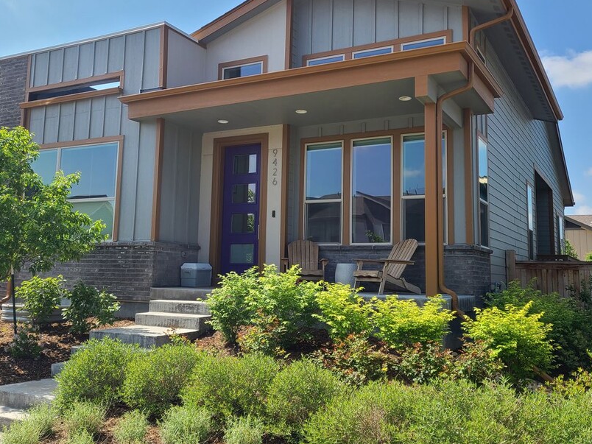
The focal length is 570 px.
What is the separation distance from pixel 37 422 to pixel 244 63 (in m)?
6.77

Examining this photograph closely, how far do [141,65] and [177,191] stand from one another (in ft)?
7.12

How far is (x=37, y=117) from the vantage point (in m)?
10.1

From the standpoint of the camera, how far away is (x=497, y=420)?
133 inches

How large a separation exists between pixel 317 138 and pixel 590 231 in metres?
33.0

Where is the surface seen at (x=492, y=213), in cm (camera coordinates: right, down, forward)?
(318, -15, 931)

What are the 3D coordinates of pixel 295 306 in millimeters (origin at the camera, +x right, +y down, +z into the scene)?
(-6, 859, 5835)

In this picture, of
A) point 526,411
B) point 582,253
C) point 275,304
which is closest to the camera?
point 526,411

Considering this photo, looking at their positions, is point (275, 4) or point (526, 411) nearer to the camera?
point (526, 411)

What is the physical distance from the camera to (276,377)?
14.1 feet

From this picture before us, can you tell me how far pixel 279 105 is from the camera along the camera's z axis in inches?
316

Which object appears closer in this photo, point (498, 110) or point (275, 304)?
point (275, 304)

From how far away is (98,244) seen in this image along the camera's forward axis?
879 centimetres

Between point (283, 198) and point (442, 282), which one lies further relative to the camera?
point (283, 198)

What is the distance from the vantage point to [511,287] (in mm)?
7795

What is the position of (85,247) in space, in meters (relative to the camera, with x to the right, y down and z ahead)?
(-2.65, 0.32, 7.10)

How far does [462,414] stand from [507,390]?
53 centimetres

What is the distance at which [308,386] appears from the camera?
4093 millimetres

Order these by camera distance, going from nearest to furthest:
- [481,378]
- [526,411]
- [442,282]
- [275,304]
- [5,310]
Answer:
[526,411]
[481,378]
[275,304]
[442,282]
[5,310]

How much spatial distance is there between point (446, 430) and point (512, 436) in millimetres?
374

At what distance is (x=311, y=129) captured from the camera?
9016 mm

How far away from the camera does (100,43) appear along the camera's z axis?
381 inches

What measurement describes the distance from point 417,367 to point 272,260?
14.1 ft
